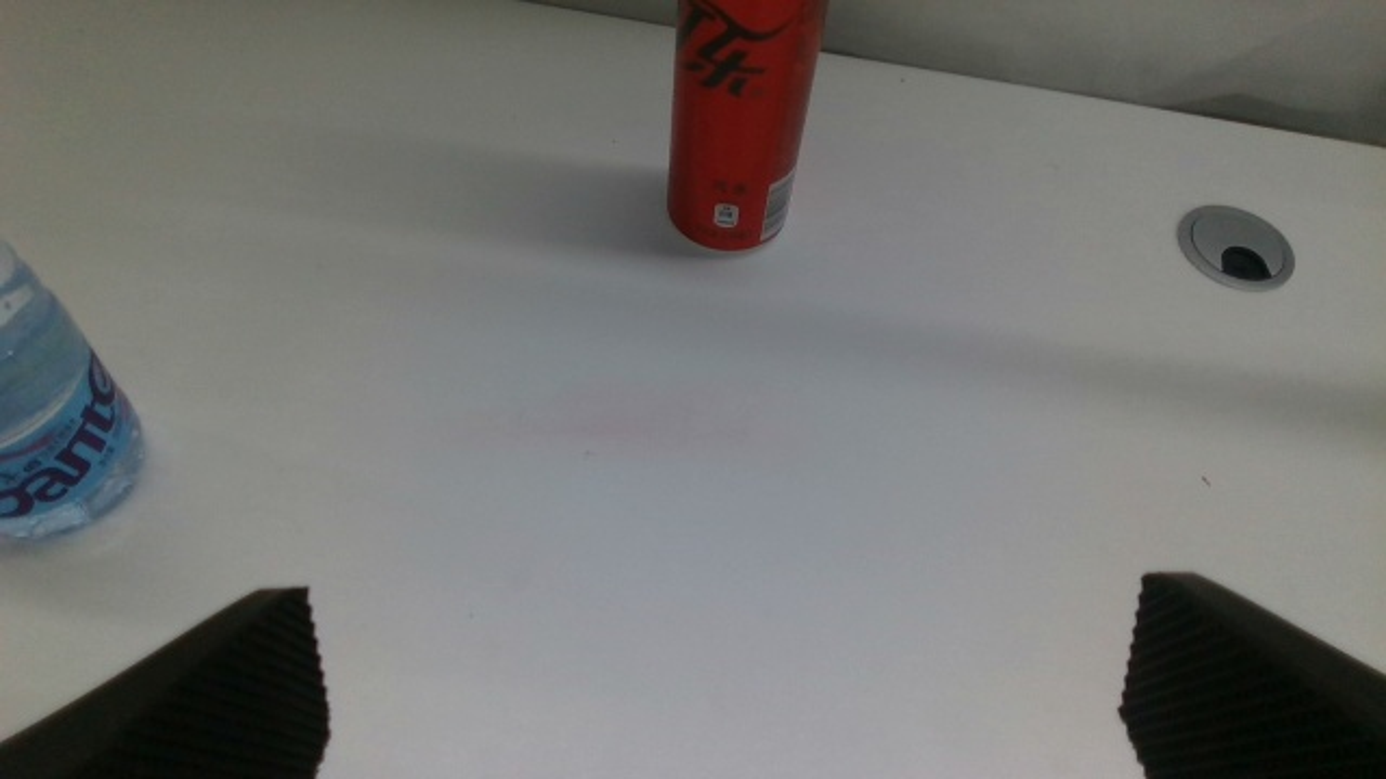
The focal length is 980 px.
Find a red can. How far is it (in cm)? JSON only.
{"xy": [748, 40], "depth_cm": 35.3}
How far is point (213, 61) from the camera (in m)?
0.507
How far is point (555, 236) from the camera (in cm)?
45.6
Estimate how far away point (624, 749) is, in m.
0.325
